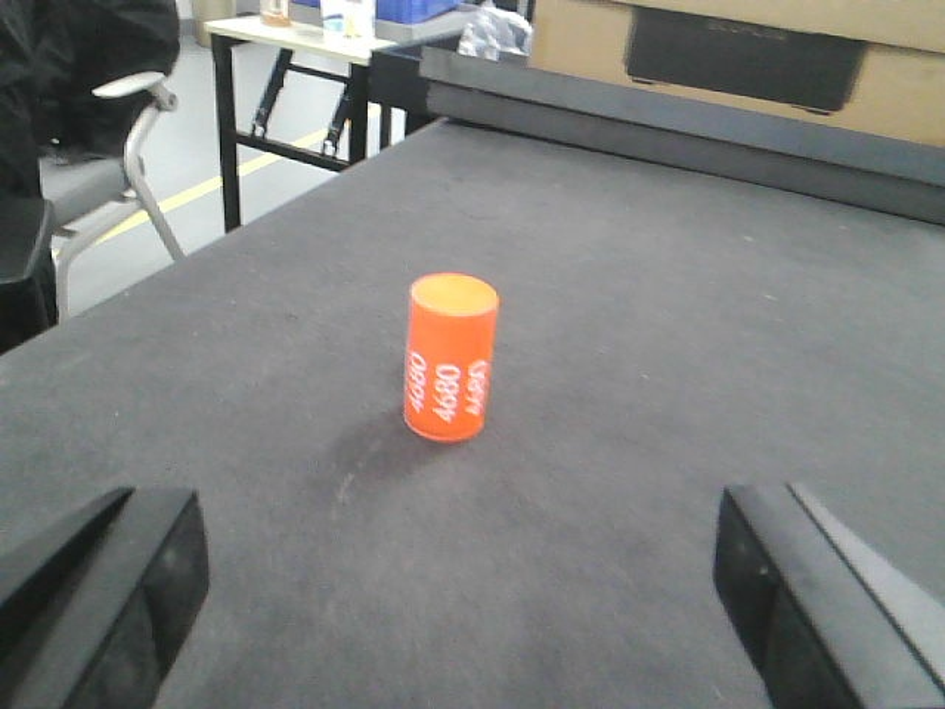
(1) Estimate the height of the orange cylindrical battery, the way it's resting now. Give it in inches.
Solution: 3.2 inches
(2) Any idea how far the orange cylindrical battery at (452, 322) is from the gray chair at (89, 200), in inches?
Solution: 57.1 inches
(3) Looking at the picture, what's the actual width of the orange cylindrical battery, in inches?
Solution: 1.7 inches
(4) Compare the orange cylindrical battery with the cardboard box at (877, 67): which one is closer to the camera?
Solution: The orange cylindrical battery
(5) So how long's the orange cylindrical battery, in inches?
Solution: 3.5 inches
